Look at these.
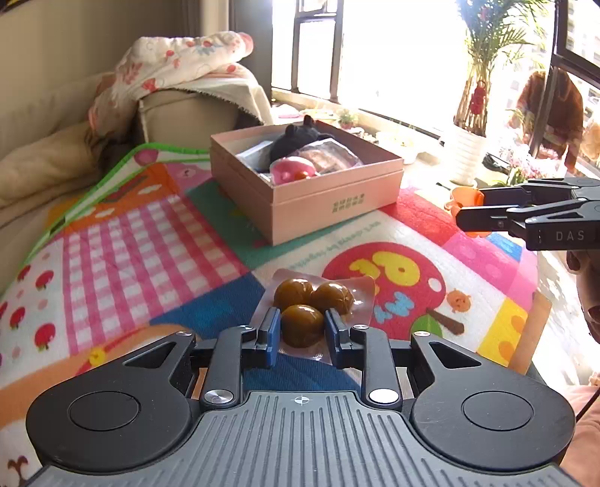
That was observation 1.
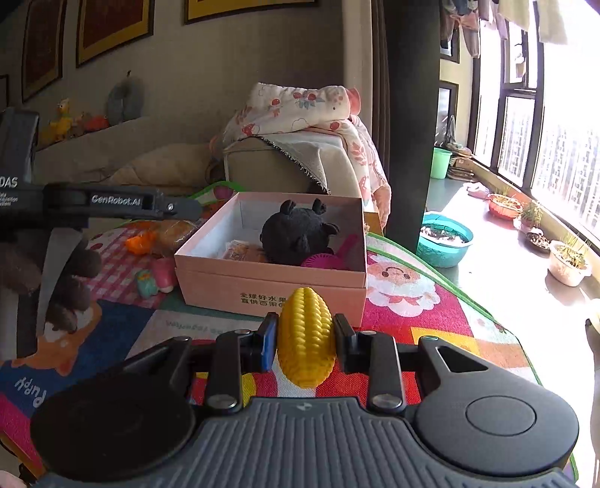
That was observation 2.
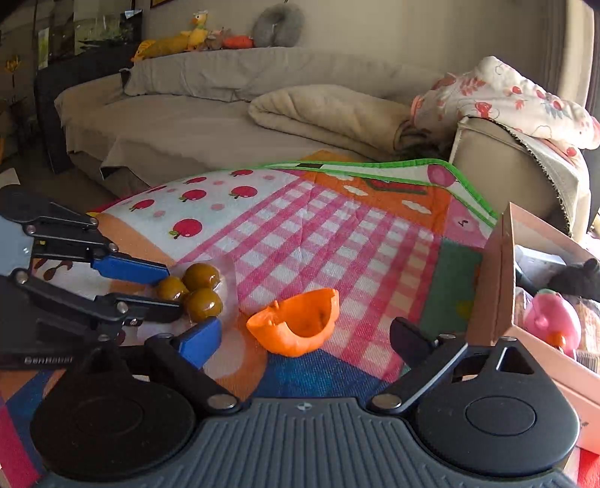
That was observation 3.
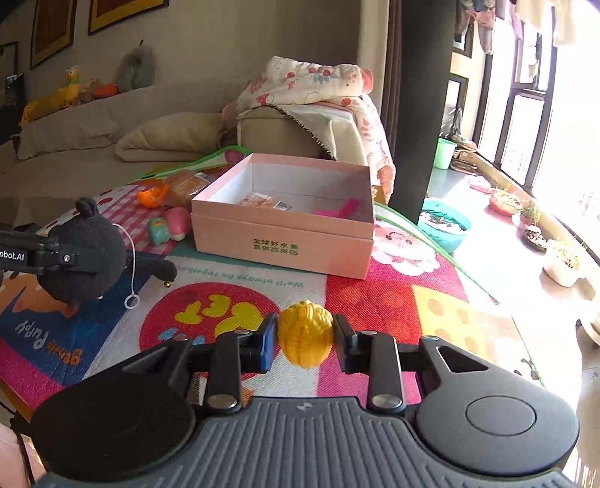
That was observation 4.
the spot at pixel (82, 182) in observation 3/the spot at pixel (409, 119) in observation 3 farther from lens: The spot at pixel (82, 182) in observation 3
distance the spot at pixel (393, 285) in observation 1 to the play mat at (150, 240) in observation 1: 0.268 m
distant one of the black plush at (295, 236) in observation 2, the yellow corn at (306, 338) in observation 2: The black plush
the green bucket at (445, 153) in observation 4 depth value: 2.642 m
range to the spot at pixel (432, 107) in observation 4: 0.907 m
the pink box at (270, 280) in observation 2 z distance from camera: 0.263 m
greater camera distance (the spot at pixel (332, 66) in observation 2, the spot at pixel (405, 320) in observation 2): The spot at pixel (332, 66) in observation 2
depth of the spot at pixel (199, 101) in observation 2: 1.222 m
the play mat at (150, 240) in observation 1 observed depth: 0.292 m
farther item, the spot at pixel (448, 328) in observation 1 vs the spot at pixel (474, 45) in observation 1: The spot at pixel (474, 45) in observation 1
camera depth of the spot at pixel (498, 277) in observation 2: 1.224 m
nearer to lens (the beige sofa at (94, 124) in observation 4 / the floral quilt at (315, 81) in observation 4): The floral quilt
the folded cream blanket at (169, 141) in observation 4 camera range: 0.756 m
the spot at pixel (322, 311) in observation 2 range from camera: 0.128 m
